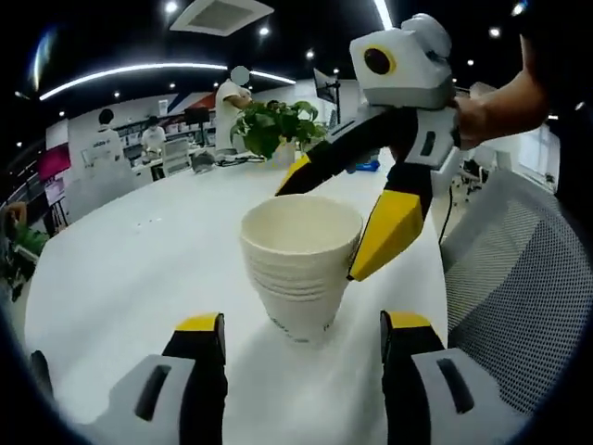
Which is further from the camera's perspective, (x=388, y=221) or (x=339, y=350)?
(x=339, y=350)

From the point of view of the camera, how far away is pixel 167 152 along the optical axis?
2.259 m

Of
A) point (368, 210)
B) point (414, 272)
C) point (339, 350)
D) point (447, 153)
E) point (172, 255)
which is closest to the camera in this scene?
point (447, 153)

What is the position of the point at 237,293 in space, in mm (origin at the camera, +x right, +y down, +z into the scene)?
(-75, 84, 212)

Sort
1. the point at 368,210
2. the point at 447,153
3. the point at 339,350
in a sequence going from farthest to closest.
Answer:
the point at 368,210 → the point at 339,350 → the point at 447,153

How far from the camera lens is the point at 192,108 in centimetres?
303.3

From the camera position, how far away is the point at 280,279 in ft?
0.326

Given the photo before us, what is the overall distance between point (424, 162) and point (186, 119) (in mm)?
4270

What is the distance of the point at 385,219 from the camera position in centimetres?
9.3

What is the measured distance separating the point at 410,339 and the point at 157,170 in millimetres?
3219

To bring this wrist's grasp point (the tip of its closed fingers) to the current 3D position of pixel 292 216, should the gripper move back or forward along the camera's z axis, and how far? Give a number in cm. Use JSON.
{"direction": "forward", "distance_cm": 1.9}

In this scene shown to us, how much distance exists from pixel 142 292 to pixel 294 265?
253 millimetres

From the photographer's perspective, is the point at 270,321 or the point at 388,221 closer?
the point at 388,221

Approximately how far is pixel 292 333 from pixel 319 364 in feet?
0.134

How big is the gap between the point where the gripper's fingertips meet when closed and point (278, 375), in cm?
7.8

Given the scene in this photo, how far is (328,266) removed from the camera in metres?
0.097

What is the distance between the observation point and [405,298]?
0.191 meters

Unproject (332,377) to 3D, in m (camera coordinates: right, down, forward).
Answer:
(0.025, 0.127, 0.122)

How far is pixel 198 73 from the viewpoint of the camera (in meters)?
3.523

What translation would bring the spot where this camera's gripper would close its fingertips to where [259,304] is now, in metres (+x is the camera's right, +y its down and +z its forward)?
(-0.043, 0.040, 0.074)

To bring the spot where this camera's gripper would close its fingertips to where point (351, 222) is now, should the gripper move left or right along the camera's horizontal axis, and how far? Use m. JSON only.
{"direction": "right", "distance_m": 0.035}

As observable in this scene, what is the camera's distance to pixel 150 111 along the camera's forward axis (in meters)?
3.343

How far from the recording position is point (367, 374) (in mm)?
120

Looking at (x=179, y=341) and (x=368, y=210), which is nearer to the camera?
(x=179, y=341)

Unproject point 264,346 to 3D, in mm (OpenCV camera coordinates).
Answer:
(-34, 113, 151)

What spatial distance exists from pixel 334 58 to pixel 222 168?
16.290 feet

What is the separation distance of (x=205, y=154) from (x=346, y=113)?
5273 mm
